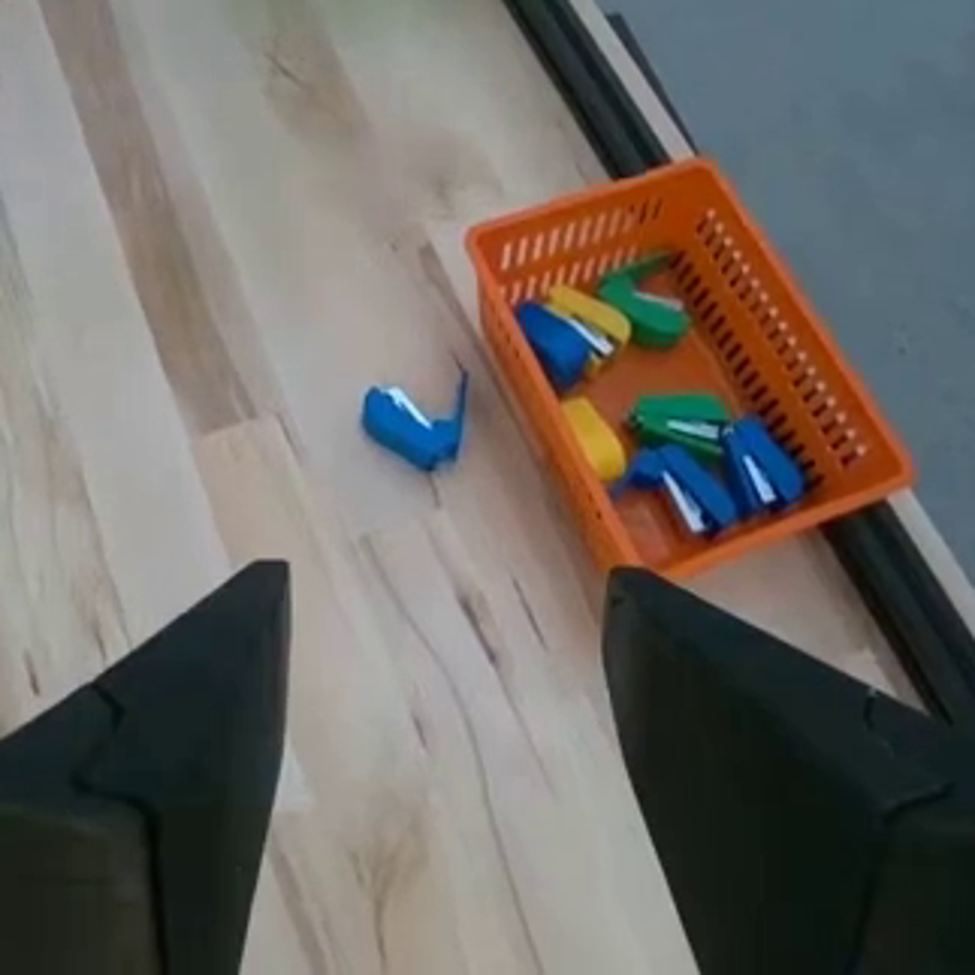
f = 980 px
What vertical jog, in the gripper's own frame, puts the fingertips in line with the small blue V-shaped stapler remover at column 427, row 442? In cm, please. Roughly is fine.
8 centimeters down
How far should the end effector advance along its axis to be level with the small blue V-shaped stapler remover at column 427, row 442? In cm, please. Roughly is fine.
27 centimeters
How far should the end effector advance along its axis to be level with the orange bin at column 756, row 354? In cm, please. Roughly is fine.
29 centimeters
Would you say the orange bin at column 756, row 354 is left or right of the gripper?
right
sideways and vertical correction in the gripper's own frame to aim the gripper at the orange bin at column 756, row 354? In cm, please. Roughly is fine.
15 centimeters right and 5 centimeters down
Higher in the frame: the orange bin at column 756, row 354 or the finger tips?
the orange bin at column 756, row 354
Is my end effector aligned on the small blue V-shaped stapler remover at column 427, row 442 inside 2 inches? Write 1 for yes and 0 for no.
0
